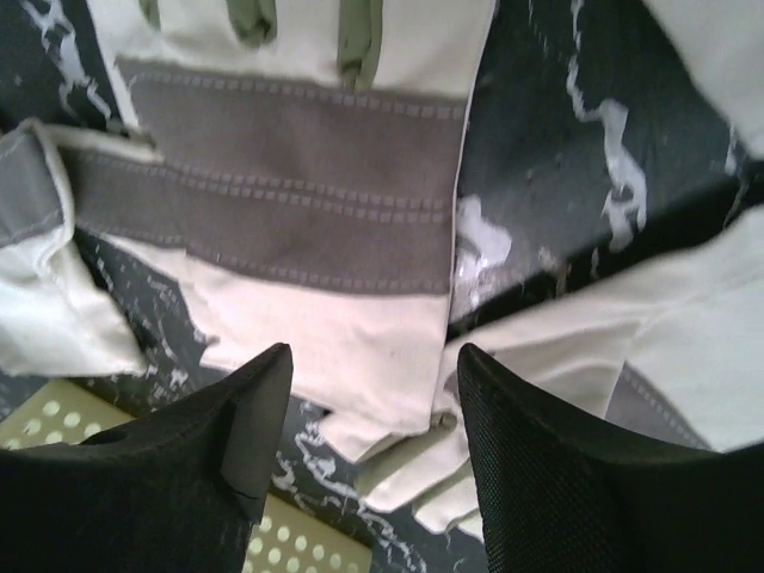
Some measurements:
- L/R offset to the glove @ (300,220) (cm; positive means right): -2.8
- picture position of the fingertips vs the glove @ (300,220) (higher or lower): lower
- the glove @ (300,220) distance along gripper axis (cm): 4.8
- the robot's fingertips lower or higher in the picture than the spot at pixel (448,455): higher
